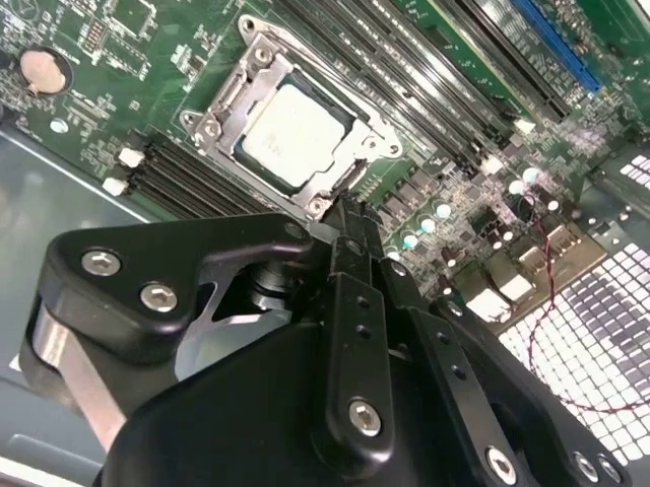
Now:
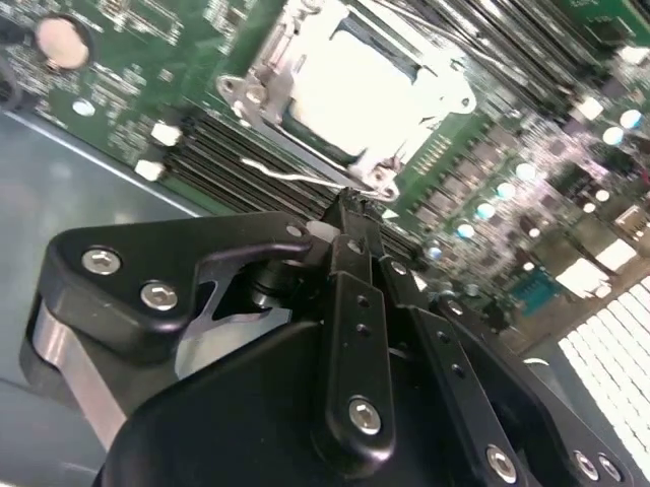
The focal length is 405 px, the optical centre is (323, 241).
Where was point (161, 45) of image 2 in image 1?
[132, 80]
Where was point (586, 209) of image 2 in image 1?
[495, 246]
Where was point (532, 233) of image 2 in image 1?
[450, 263]
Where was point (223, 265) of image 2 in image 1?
on the gripper
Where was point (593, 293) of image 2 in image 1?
[497, 318]
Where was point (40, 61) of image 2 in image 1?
[22, 84]
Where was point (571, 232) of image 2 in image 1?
[485, 264]
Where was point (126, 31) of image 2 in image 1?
[101, 66]
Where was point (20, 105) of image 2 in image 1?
[2, 120]
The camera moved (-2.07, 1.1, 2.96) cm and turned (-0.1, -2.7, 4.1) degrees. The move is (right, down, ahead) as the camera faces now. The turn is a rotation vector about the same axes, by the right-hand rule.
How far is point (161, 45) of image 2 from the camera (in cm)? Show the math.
Same point in image 1: (132, 80)
Lens distortion: small
With the camera's turn undone = (132, 80) rotated by (0.1, 2.7, -4.1) degrees = (144, 96)
Shift in y = 96 - 45 = 51 px
Pixels from centre = 96 - 241 = -145 px
Depth = (focal length * move down - pixels from centre * move ahead) / shift = (405 * 1.1 - (-145) * 2.96) / 51 = (445.5 - (-429.2)) / 51 = 874.7 / 51 = 17.2 cm
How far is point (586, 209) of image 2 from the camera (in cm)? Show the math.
Same point in image 1: (495, 246)
Lens distortion: small
With the camera's turn undone = (495, 246) rotated by (0.1, 2.7, -4.1) degrees = (518, 232)
Shift in x = 518 - 586 = -68 px
Pixels from centre = 518 - 323 = 195 px
Depth = (focal length * move right - pixels from centre * move ahead) / shift = (405 * (-2.07) - 195 * 2.96) / (-68) = (-838.35 - 577.2) / (-68) = -1415.55 / (-68) = 20.8 cm
